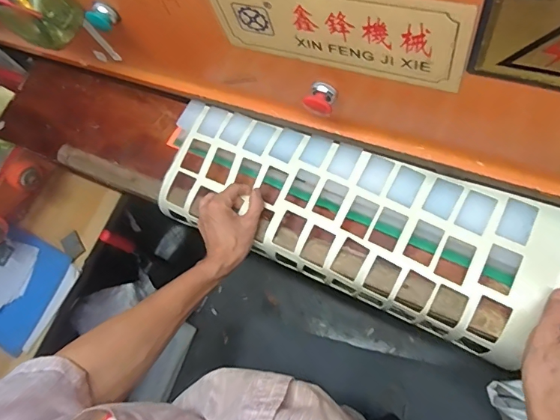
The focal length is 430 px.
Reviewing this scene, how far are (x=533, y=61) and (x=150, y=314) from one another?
0.478 meters

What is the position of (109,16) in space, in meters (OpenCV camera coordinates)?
(-0.237, -0.268, 0.572)

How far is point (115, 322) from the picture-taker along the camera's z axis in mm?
515

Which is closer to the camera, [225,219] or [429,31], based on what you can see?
[429,31]

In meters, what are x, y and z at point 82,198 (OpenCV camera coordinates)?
(-0.477, -0.031, 1.040)

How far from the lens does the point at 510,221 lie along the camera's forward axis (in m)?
0.566

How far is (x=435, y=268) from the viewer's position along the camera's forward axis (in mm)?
580

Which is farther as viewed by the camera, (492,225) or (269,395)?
(492,225)

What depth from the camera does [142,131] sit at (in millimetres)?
791

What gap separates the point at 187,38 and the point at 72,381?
0.546m

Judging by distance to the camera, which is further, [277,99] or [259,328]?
[259,328]

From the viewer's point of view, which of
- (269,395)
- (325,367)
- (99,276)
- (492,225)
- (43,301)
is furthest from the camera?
(325,367)

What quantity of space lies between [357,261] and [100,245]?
64.0 cm

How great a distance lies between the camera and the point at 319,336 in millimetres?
1529

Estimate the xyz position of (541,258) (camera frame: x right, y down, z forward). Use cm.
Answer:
(31.8, 5.7, 54.6)

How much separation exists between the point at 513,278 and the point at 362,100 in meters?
0.312

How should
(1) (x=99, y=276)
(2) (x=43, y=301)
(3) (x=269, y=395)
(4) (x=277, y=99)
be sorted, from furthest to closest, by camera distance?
(1) (x=99, y=276) > (2) (x=43, y=301) > (4) (x=277, y=99) > (3) (x=269, y=395)

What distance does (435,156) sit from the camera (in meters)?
0.570

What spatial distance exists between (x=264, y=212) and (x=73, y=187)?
61.7 cm

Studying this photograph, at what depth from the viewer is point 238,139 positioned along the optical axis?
2.293 ft

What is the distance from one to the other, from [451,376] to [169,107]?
1121 mm

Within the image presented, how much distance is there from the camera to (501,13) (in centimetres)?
32.1

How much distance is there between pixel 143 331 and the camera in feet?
1.708
